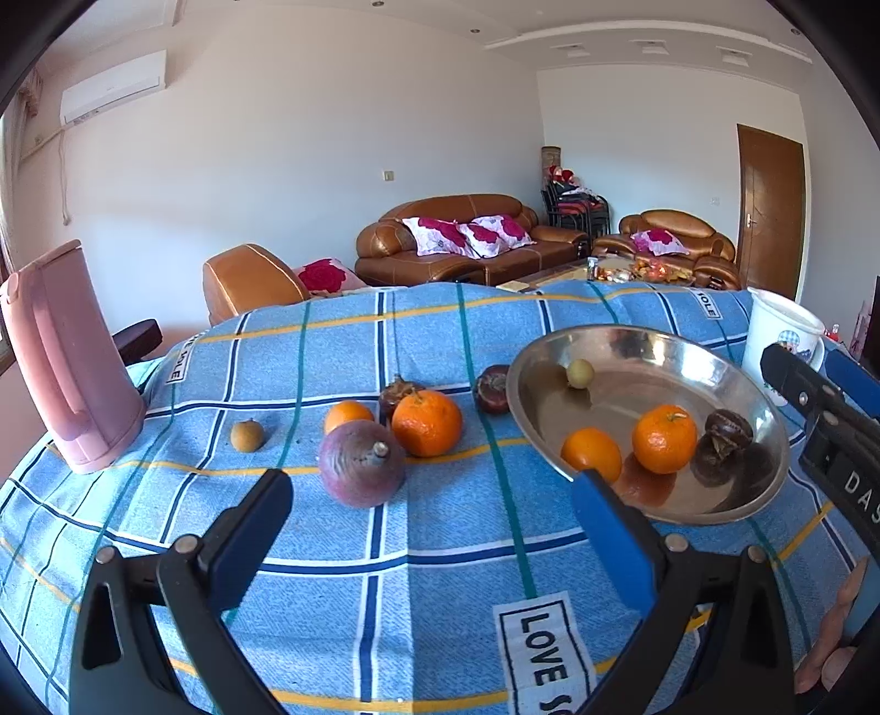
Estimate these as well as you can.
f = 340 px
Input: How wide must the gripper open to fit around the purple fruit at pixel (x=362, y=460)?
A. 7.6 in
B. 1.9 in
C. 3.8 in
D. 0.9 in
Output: B
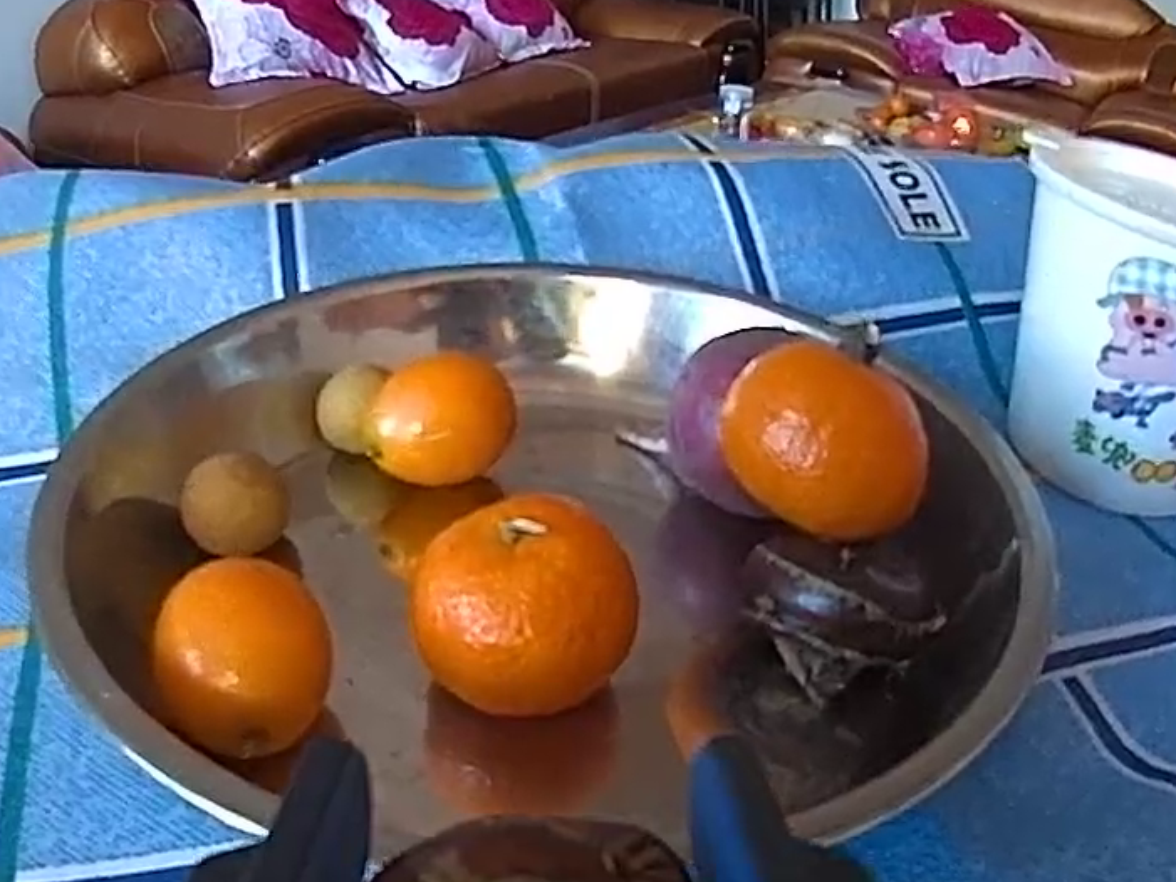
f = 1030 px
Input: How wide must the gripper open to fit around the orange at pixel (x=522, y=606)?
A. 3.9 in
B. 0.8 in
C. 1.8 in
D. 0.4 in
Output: C
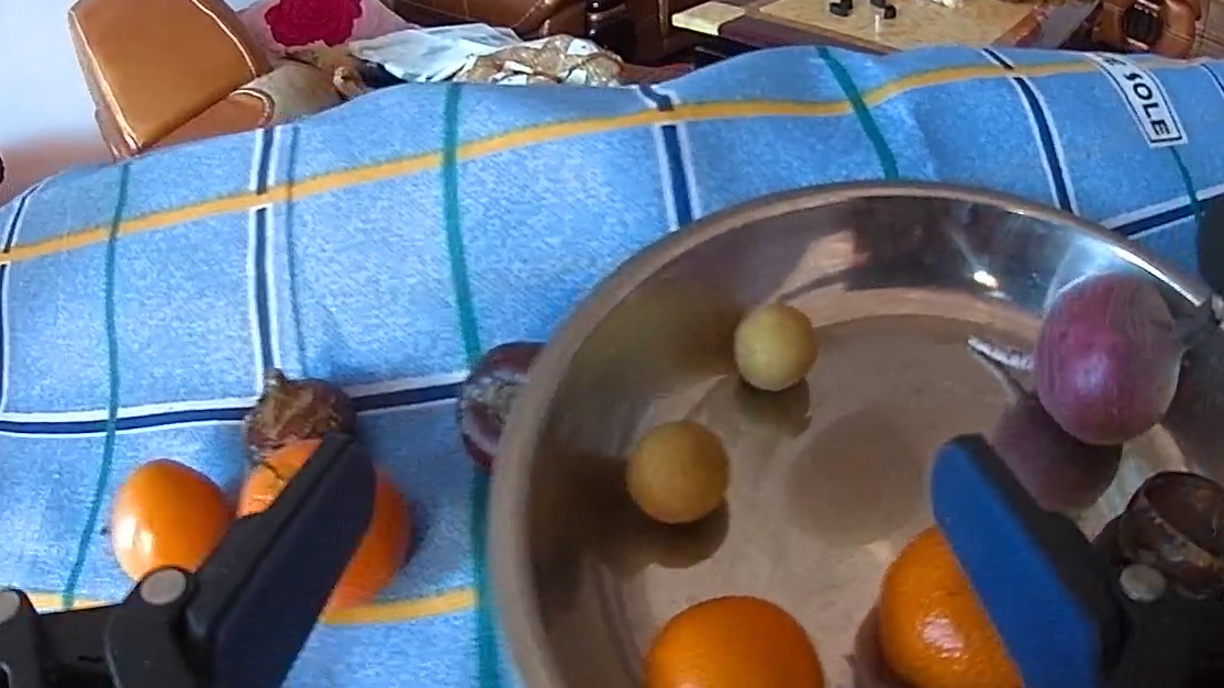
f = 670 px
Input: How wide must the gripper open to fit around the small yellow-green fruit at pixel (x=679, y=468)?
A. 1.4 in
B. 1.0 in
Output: B
